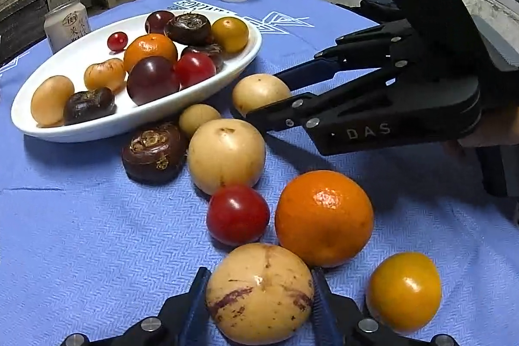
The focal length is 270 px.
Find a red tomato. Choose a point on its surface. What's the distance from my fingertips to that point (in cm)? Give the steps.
Where the fingertips would meet: at (260, 276), depth: about 13.1 cm
Red tomato: at (238, 214), depth: about 11.9 cm
Ahead = object depth - fingertip depth = 11.9 - 13.1 = -1.2 cm
Right of the fingertips: about -1.0 cm
Down from the fingertips: about -3.1 cm
Distance = sqrt(ahead^2 + right^2 + down^2) = sqrt((-1.2)^2 + (-1.0)^2 + (-3.1)^2) = 3.5 cm
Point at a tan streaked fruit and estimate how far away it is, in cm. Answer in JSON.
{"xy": [260, 293], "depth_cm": 9.1}
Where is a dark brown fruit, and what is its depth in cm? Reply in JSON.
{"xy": [154, 152], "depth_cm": 14.5}
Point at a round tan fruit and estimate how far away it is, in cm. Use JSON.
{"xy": [260, 94], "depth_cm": 16.7}
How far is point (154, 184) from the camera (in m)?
0.156
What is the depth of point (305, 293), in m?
0.097
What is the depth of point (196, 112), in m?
0.156
